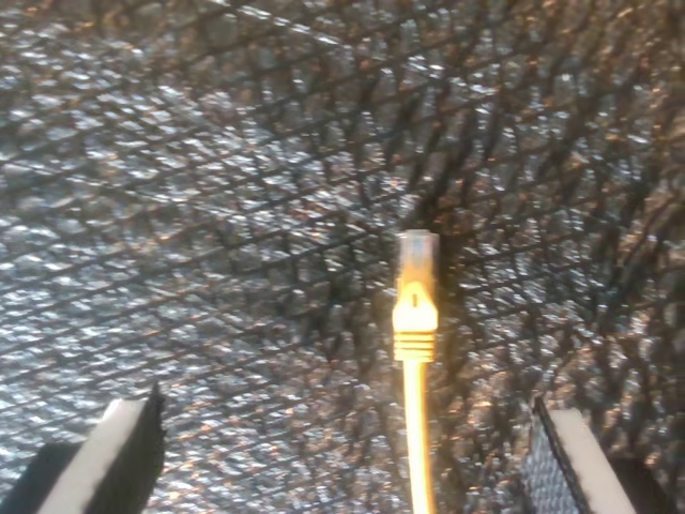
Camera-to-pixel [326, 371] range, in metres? 0.20 m.
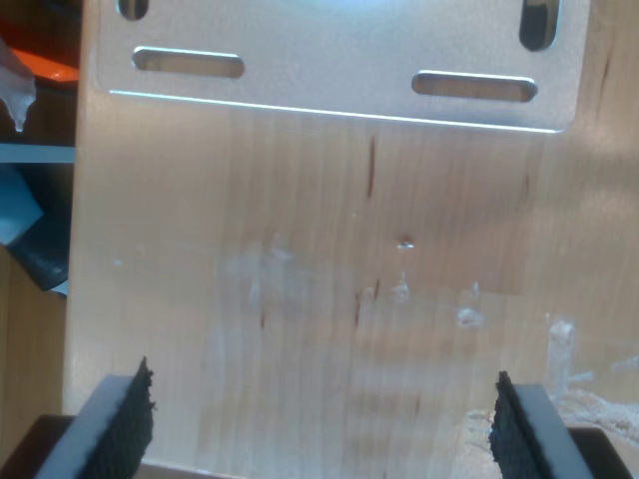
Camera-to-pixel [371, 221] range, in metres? 0.16 m.
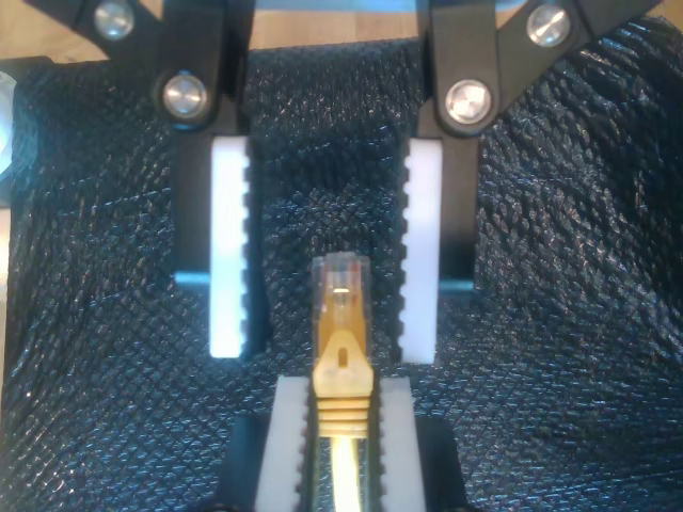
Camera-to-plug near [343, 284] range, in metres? 0.13 m.
